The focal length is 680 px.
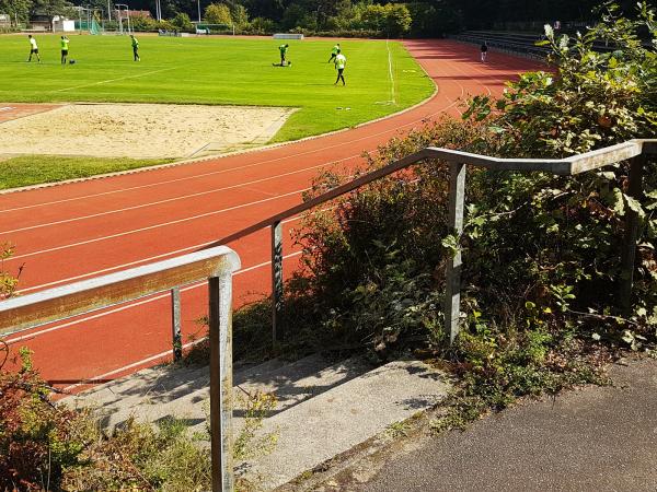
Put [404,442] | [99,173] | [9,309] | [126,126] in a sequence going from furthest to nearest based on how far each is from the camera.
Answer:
[126,126], [99,173], [404,442], [9,309]

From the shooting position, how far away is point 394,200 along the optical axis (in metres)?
4.82

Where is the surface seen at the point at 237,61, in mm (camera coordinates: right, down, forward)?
(-6696, -13512, 49500)

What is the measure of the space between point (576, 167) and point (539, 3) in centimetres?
8428

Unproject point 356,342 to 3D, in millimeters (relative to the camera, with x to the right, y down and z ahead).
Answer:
(195, 677, 4719)

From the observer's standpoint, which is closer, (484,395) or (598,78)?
(484,395)

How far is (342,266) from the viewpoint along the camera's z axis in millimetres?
4949

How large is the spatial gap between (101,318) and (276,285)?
3.69 meters

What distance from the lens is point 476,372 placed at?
3594mm

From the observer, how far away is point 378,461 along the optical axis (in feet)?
9.60

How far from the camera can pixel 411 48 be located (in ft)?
238

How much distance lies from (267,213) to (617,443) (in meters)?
10.2

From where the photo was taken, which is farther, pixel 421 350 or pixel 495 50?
pixel 495 50

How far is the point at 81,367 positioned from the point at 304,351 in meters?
3.03

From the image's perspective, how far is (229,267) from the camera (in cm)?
204

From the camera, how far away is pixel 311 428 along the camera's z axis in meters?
3.19

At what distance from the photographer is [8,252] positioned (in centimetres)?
399

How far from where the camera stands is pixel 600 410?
3320 mm

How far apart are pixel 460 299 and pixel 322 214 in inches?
59.5

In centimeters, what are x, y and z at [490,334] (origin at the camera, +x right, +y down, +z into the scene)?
(93, 51, 389)

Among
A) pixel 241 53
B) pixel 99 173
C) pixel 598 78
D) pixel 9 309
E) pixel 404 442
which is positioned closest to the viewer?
pixel 9 309

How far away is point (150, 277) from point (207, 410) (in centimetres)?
209

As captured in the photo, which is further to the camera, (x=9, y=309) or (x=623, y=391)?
(x=623, y=391)
